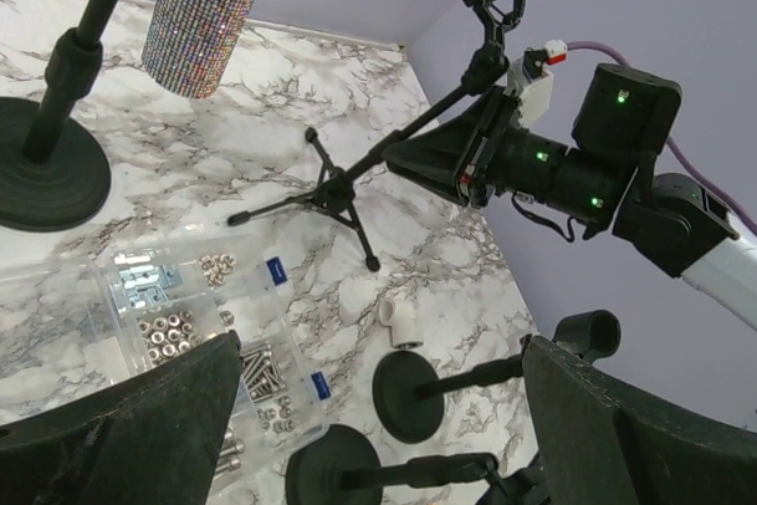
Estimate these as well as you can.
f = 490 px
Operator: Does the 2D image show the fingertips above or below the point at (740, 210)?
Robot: below
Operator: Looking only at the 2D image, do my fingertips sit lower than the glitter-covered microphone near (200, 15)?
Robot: yes
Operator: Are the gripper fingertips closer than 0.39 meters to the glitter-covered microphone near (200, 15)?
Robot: yes
